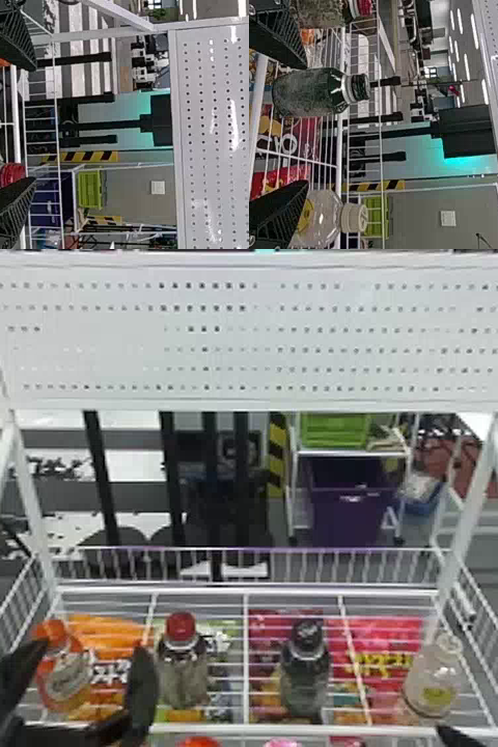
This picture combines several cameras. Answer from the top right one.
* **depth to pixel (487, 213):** 1.71 meters
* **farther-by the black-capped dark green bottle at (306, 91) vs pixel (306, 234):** 0.07 meters
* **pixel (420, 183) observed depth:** 2.00 meters
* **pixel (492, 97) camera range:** 0.46 meters
